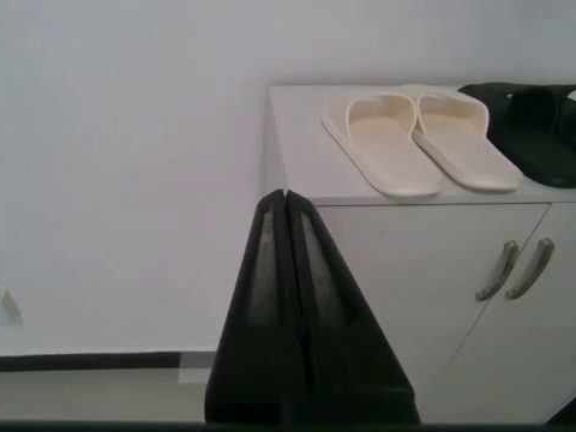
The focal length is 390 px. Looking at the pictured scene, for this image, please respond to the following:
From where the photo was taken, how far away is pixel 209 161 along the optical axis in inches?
21.63

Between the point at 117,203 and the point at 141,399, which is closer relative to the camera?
the point at 117,203

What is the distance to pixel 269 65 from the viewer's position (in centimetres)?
48.6

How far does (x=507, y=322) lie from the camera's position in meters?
0.47

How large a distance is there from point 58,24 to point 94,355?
649 millimetres

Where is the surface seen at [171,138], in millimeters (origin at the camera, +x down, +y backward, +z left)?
(-106, -520, 162)

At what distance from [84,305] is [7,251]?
6.66 inches

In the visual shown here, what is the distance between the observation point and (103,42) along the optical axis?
0.43 m

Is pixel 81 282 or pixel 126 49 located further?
pixel 81 282

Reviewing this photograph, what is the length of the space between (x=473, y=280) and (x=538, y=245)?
0.213 feet

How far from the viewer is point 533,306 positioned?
0.45 metres

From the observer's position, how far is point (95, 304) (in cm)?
69.5

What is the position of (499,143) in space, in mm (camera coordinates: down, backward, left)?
(-69, -388, -200)

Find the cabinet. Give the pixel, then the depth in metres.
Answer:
(397, 276), 0.381 metres

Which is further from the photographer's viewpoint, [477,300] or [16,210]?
[16,210]

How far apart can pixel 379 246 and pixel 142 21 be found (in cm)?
36.1

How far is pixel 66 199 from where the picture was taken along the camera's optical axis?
1.801 ft

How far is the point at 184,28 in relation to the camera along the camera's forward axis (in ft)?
1.45
